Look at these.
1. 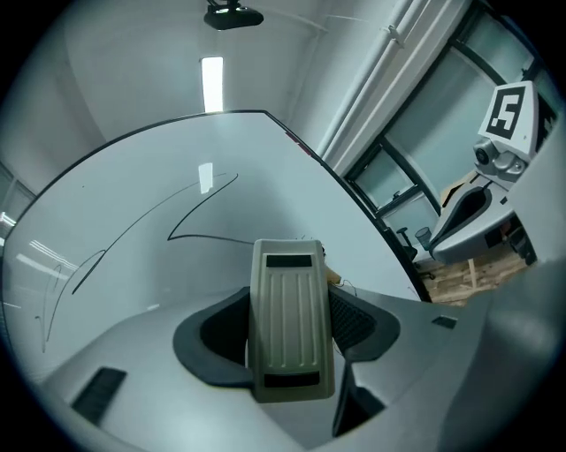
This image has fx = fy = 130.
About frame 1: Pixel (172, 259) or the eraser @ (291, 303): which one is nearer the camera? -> Of pixel (172, 259) and the eraser @ (291, 303), nearest the camera position is the eraser @ (291, 303).
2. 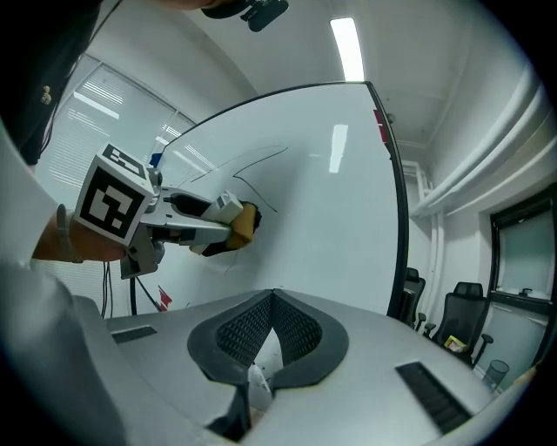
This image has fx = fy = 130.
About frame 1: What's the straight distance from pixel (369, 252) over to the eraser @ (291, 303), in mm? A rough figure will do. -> As the crow flies, pixel (369, 252) to the eraser @ (291, 303) is 235 millimeters.
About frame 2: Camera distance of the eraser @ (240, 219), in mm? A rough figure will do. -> The z-distance from the camera to the eraser @ (240, 219) is 185 millimeters.
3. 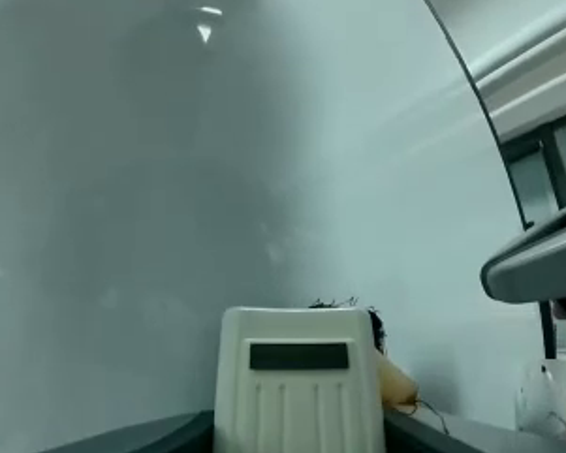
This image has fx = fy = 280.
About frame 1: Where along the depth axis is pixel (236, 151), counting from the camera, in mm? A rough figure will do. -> Looking through the camera, pixel (236, 151) is about 253 millimeters away.
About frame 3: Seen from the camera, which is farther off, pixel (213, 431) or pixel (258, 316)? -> Of pixel (213, 431) and pixel (258, 316), the camera is farther from pixel (258, 316).
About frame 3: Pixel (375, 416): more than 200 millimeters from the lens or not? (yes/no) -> no
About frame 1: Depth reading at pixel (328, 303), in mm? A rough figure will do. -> Pixel (328, 303) appears at a camera distance of 78 millimeters.
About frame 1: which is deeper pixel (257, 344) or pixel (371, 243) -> Of pixel (257, 344) and pixel (371, 243), the one sitting further away is pixel (371, 243).
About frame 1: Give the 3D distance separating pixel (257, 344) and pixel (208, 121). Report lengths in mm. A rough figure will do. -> As the crow flies, pixel (257, 344) to pixel (208, 121) is 448 millimeters.
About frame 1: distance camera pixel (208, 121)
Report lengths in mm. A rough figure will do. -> The camera's distance to pixel (208, 121) comes out to 275 millimeters.
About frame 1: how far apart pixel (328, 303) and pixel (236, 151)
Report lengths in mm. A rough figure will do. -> Between pixel (328, 303) and pixel (236, 151), the distance is 301 millimeters.
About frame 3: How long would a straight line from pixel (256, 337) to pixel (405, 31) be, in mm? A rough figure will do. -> Taking depth into account, pixel (256, 337) and pixel (405, 31) are 544 millimeters apart.
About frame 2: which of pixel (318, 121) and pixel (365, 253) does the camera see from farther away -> From the camera's viewpoint, the farther of pixel (318, 121) and pixel (365, 253) is pixel (318, 121).
